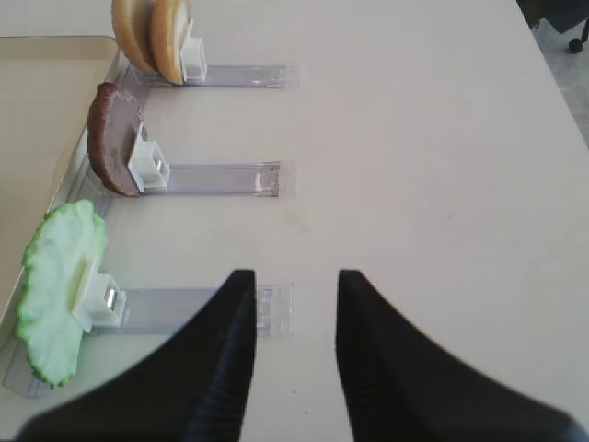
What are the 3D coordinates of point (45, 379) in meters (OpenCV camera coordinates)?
(-0.143, 0.098, 0.257)

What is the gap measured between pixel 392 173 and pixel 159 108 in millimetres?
250

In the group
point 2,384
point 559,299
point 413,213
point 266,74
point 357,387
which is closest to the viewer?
point 357,387

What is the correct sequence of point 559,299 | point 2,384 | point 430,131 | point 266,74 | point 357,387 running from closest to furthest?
point 357,387 → point 2,384 → point 559,299 → point 430,131 → point 266,74

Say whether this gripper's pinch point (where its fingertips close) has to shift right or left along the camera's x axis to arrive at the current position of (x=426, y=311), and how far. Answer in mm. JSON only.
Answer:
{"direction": "right", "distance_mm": 96}

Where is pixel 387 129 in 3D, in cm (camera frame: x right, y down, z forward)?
(9.0, -7.7, 44.7)

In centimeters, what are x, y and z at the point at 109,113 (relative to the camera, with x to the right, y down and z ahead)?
(-14.1, -6.9, 33.8)

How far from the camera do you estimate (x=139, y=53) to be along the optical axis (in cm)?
43.6

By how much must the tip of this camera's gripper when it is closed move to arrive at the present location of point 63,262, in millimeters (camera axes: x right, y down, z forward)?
(-142, 9, 152)

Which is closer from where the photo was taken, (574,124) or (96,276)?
(96,276)

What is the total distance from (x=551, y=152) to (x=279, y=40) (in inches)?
12.62

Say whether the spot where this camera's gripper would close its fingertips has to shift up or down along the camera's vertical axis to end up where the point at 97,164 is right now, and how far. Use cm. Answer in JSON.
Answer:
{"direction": "up", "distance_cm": 5.6}

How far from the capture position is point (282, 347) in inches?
12.57

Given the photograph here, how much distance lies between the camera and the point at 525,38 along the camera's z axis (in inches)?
21.07

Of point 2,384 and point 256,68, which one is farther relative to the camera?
point 256,68

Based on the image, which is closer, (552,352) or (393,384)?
(393,384)

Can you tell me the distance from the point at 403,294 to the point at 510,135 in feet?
0.683

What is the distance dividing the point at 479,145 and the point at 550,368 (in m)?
0.210

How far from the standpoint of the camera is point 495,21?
0.557 m

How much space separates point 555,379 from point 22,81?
57.7 cm

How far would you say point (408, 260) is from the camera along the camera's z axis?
360mm

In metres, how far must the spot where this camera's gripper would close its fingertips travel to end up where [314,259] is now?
0.239

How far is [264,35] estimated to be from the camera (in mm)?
547

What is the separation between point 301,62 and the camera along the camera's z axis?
51.4 cm

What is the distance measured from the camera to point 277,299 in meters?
0.341

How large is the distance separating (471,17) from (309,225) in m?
0.372

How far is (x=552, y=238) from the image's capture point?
37.0 centimetres
